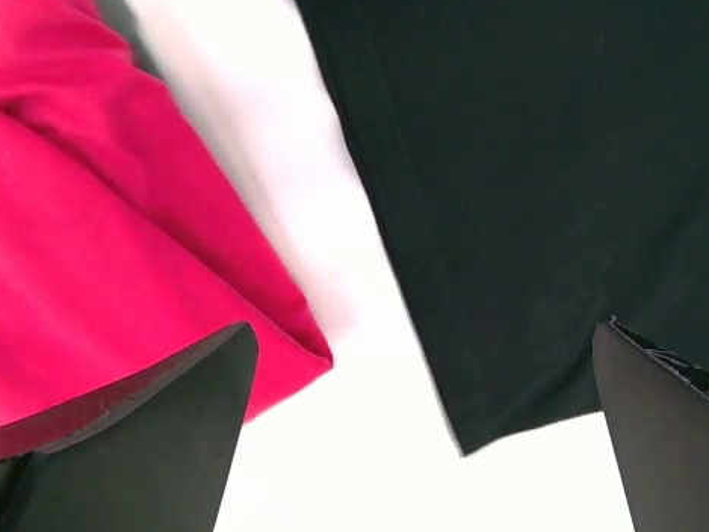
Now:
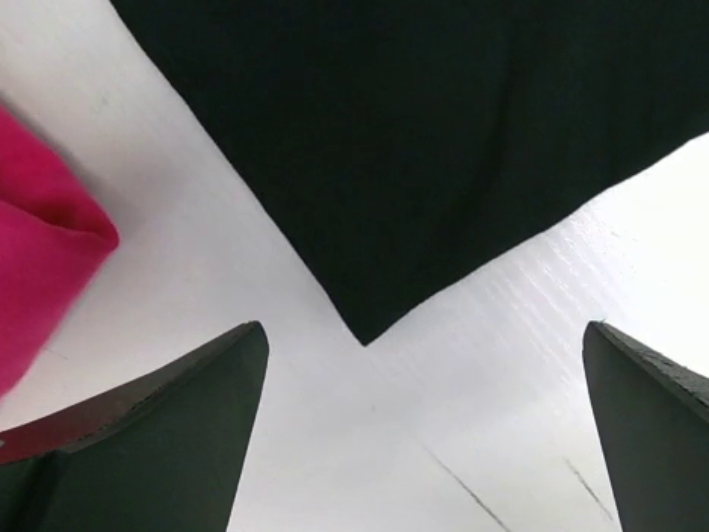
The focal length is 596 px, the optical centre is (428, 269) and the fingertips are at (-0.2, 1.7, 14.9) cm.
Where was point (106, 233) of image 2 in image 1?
[329, 359]
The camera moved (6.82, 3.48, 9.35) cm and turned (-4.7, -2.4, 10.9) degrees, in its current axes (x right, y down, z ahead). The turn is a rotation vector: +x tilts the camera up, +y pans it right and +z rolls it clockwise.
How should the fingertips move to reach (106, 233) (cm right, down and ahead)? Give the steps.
Match in image 1: (329, 359)
Lens distortion: small
Without the rotation = (329, 359) rotated by (4.7, 2.4, -10.9) degrees = (369, 324)
Shift in x = 369 − 106 = 263 px
Pixels from centre = 369 − 428 = -59 px
Depth = (focal length × move right − pixels from centre × move ahead) ÷ shift = (596 × 6.82 − (-59) × 9.35) ÷ 263 = (4064.72 − (-551.65)) ÷ 263 = 4616.37 ÷ 263 = 17.6 cm
Right of the camera = (x − centre x) × depth ÷ focal length = (106 − 428) × 17.6 ÷ 596 = -9.5 cm
Down from the camera = (y − centre y) × depth ÷ focal length = (233 − 269) × 17.6 ÷ 596 = -1.1 cm
From the fingertips = (right, down, depth) − fingertips = (-9.5, -1.1, 17.6) − (-0.2, 1.7, 14.9) = (-9.3, -2.8, 2.7) cm
Would closing now pinch that exact spot? no
